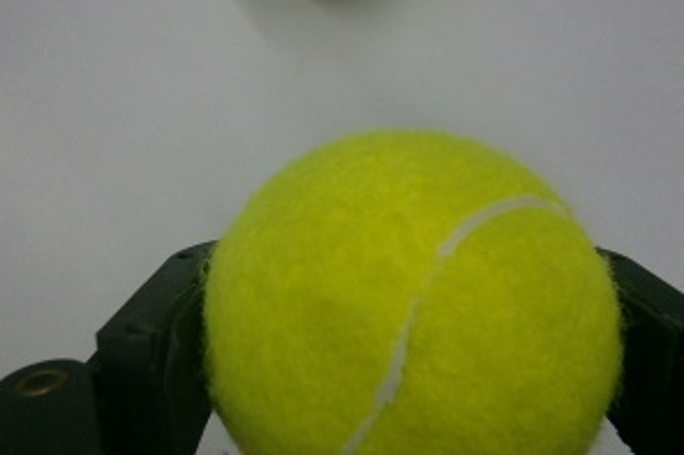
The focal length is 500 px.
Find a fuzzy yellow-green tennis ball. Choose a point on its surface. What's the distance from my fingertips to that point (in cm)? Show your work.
Where the fingertips would meet: at (391, 282), depth ≈ 11.2 cm
Fuzzy yellow-green tennis ball: at (412, 312), depth ≈ 6.2 cm
Forward = object depth − fingertip depth = 6.2 − 11.2 = -5.0 cm
Right of the fingertips ≈ -0.2 cm
Down from the fingertips ≈ 0.0 cm
Straight-line distance = √(forward² + right² + down²) = √((-5.0)² + (-0.2)² + 0.0²) = 5.0 cm
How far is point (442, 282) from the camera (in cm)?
6.2
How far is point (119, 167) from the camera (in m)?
0.191
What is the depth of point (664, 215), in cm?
19.8
